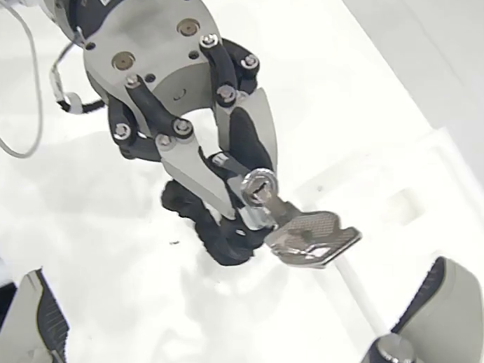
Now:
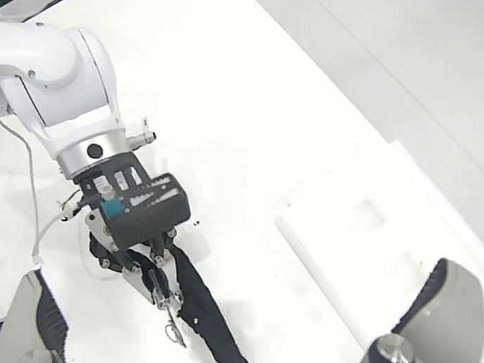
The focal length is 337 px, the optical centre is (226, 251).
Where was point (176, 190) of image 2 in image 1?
moved
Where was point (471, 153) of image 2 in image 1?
out of view
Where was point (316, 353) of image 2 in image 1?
[333, 343]
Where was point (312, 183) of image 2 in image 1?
[344, 165]
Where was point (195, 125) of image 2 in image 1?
hidden
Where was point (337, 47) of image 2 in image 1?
out of view
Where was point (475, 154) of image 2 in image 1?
out of view
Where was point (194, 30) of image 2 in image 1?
out of view
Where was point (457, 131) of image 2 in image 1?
out of view
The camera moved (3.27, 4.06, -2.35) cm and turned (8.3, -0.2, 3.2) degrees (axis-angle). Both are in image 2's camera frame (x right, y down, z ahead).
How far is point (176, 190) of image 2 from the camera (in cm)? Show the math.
In image 1: it moved, so can't triangulate
Estimated depth ≈ 26.8 cm
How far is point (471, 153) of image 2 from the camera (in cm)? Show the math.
In image 1: out of view, so can't triangulate
Estimated depth ≈ 118.8 cm
